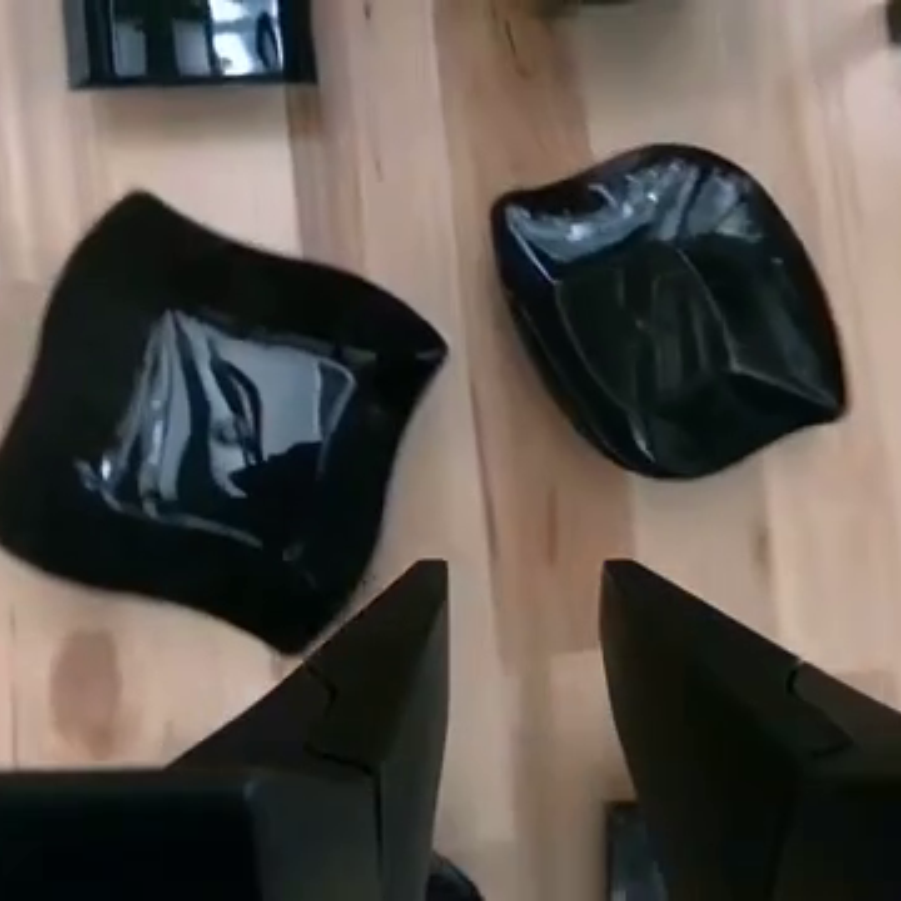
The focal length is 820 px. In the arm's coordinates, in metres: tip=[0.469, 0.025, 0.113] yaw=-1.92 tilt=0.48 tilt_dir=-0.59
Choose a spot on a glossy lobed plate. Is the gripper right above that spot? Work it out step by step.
Glossy lobed plate: pixel (178, 486)
Where the gripper would land: (443, 559)
Gap right in the image ≈ -0.063 m
Gap up in the image ≈ 0.018 m
Image right, in the arm's axes = (cos(yaw), sin(yaw)) = (cos(-1.92), sin(-1.92)) = (-0.342, -0.940)
Image up, in the arm's axes = (-sin(yaw), cos(yaw)) = (0.940, -0.342)
Move = gap right × image right + gap up × image up = -0.063 × (-0.342, -0.940) + 0.018 × (0.940, -0.342) = (0.038, 0.053) m
Goal = tip + move = (0.469, 0.025) + (0.038, 0.053) = (0.507, 0.078) m
Distance to move = √(0.038² + 0.053²) = 0.065 m
Lined up (within 0.02 m)? 0.065 ≥ 0.02, so no
